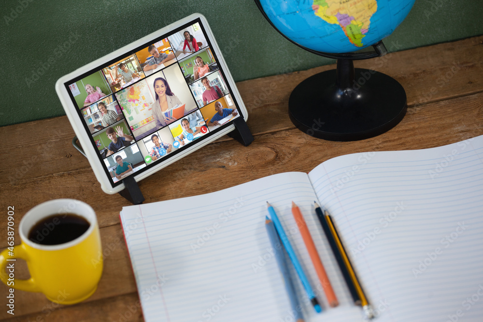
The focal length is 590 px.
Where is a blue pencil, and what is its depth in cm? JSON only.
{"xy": [293, 258], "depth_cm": 61.4}
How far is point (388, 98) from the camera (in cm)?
80.1
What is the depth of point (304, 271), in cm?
61.3
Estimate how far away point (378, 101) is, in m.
0.80
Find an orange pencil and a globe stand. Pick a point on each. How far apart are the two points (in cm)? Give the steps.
Orange pencil: pixel (314, 256), depth ≈ 61.6 cm
Globe stand: pixel (347, 103), depth ≈ 79.7 cm
Gap across the image ≈ 18.9 cm
Depth gap = 79.7 - 61.6 = 18.1 cm
Straight-line distance = sqrt(gap across the image^2 + depth gap^2) = sqrt(18.9^2 + 18.1^2) = 26.2 cm
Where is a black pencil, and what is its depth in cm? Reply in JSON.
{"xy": [337, 255], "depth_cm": 61.9}
